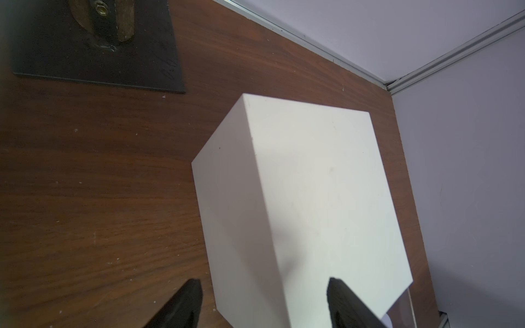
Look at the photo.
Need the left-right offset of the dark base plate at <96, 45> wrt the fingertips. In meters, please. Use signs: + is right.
-0.176

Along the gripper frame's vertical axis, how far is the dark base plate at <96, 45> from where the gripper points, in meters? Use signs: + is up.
0.115

